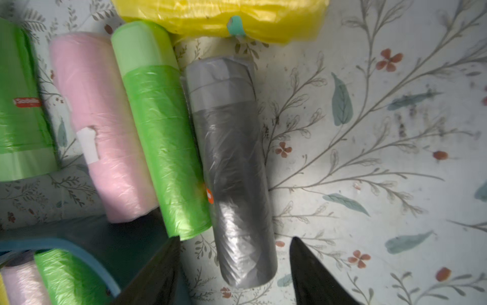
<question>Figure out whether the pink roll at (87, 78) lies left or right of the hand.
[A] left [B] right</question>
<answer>A</answer>
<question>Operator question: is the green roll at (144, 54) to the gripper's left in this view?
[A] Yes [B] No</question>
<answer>A</answer>
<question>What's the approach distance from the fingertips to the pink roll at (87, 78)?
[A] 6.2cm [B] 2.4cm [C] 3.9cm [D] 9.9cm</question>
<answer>A</answer>
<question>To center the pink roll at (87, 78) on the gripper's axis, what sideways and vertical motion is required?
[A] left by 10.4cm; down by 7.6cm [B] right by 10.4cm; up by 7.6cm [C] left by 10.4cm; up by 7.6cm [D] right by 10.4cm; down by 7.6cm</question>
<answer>C</answer>
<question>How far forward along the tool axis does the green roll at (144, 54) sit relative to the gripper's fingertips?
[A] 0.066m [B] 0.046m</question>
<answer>A</answer>
